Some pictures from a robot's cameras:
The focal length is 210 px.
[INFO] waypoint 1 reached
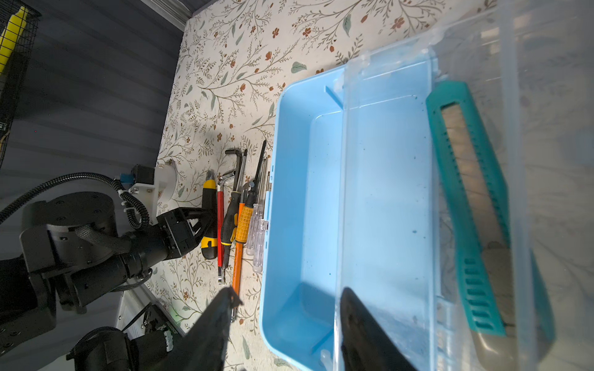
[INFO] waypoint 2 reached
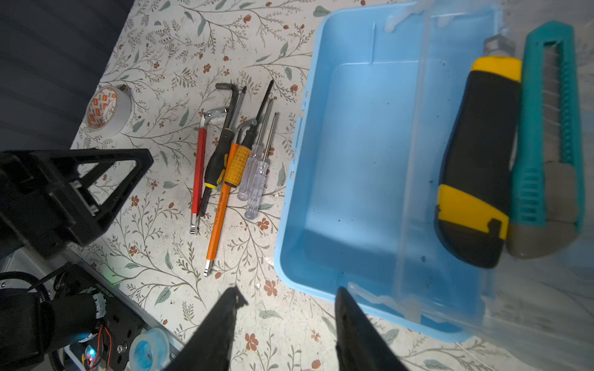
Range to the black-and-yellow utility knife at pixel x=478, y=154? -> It's about 0.141 m away.
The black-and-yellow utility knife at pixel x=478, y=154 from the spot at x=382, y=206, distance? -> They're about 0.105 m apart.
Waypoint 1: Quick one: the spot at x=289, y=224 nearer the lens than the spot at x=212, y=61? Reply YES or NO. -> YES
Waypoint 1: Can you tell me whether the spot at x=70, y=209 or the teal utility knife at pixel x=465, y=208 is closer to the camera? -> Should be the teal utility knife at pixel x=465, y=208.
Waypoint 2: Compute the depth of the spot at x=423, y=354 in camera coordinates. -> Its depth is about 0.203 m.
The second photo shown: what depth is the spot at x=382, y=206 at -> I'd say 0.234 m.
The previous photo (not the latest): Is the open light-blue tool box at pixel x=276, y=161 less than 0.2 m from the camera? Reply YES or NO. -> NO
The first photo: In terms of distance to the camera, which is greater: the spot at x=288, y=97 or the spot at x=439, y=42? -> My answer is the spot at x=288, y=97.
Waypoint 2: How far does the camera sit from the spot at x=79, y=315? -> That's 0.296 m.
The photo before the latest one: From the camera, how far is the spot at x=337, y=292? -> About 0.215 m.
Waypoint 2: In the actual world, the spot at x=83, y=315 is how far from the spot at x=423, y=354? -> Best guess: 0.439 m.
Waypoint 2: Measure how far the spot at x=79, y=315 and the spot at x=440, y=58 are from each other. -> I get 0.573 m.
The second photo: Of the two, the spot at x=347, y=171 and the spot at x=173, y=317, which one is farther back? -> The spot at x=173, y=317, by depth.
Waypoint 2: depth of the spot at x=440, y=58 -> It's 0.243 m away.
